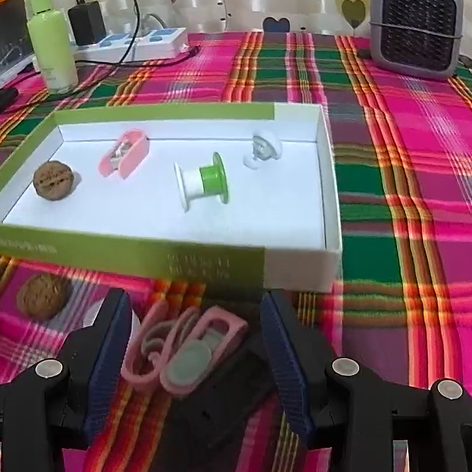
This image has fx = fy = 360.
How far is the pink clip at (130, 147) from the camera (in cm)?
30.2
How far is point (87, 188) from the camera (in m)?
0.28
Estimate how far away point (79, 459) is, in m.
0.13
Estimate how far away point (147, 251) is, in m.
0.19
